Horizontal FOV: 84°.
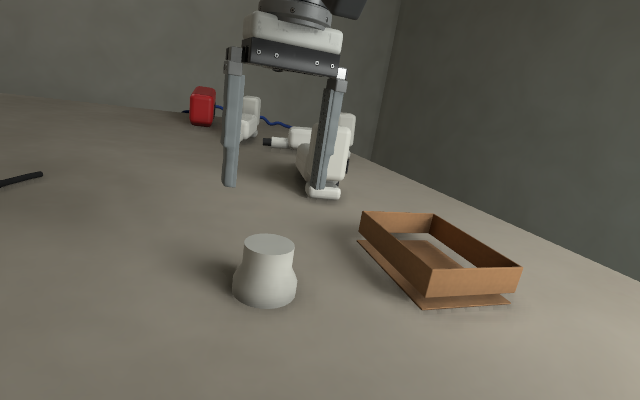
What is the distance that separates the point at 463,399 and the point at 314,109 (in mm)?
3675

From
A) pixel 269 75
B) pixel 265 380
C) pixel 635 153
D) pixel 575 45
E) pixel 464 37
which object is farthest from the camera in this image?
pixel 269 75

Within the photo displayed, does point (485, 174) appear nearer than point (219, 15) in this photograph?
Yes

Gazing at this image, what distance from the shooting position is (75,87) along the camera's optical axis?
2.91 metres

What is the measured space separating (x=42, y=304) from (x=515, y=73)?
2.96 m

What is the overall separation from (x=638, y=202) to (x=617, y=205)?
3.79 inches

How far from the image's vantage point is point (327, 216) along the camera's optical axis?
0.64 metres

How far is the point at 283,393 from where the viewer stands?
26.0 centimetres

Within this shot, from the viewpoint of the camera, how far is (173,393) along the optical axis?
0.25m

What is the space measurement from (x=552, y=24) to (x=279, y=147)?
2.20m

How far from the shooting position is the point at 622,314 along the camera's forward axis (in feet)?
1.50

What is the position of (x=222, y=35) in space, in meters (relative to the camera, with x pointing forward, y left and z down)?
(3.208, 0.873, -1.473)

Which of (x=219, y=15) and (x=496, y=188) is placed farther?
(x=219, y=15)

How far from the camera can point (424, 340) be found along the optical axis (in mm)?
344

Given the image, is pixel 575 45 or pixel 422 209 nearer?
pixel 422 209

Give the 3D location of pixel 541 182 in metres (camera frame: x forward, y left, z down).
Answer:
(2.380, -1.471, -0.116)

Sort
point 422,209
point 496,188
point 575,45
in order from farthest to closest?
point 496,188
point 575,45
point 422,209

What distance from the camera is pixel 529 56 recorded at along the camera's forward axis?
246.8cm

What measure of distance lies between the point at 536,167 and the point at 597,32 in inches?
33.05

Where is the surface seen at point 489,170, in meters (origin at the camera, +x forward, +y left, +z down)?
(2.749, -1.300, -0.226)

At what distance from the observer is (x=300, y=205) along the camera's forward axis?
681 millimetres

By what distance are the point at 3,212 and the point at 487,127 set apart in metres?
2.92

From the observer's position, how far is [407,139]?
364.3 centimetres
